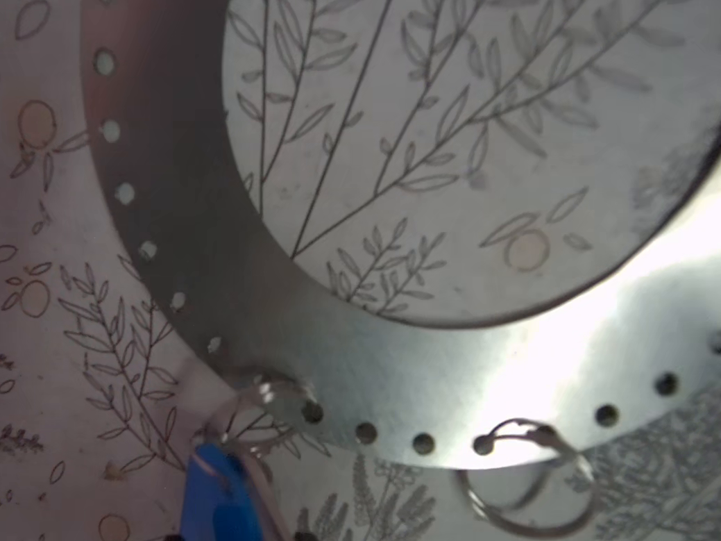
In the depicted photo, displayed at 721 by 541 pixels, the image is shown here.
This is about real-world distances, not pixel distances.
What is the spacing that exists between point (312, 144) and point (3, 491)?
106 millimetres

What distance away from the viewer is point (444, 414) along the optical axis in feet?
0.334

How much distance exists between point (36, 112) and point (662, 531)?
0.150 metres

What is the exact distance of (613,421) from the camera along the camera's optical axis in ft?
0.348

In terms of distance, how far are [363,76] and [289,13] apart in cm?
1.7

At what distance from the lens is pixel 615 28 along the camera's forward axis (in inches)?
3.60

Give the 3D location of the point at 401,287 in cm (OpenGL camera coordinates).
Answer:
(0.7, -0.3, -9.6)

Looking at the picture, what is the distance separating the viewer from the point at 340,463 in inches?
4.01

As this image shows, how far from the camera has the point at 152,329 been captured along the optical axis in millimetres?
91

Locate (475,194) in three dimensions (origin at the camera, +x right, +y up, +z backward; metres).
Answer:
(0.019, 0.013, -0.094)

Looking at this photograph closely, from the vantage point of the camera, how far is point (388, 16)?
86 millimetres

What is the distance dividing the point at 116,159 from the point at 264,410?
58 millimetres

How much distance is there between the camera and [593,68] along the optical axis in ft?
0.303

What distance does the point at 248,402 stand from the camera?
97 mm
